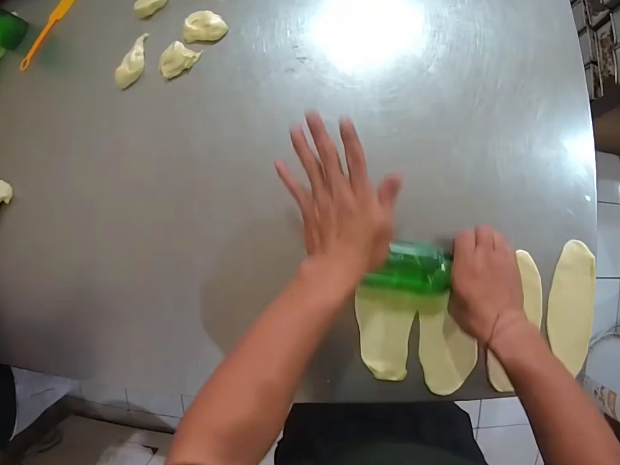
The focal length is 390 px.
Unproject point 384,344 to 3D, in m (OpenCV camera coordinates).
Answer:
(0.094, 0.144, 0.472)

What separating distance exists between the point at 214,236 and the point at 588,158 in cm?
54.5

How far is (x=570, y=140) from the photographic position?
1.449 ft

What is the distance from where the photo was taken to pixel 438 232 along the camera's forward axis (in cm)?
47.7

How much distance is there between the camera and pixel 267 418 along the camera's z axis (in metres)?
0.320

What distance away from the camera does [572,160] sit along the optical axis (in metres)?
0.441

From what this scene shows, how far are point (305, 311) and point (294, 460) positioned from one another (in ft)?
0.953

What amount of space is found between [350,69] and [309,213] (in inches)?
8.85

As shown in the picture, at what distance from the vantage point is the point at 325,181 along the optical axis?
0.402 metres

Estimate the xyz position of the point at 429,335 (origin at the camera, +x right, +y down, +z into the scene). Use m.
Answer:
(0.154, 0.133, 0.470)

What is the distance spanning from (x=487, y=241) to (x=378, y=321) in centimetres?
17.1

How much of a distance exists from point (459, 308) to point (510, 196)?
18.0 cm

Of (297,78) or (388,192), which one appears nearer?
(388,192)

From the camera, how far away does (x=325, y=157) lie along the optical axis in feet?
1.314

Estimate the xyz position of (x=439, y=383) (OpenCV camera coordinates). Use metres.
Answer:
(0.172, 0.201, 0.465)

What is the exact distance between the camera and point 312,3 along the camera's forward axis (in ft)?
1.644

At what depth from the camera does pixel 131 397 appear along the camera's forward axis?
43.36 inches

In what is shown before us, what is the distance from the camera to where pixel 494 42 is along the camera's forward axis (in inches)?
18.10

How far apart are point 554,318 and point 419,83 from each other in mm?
373
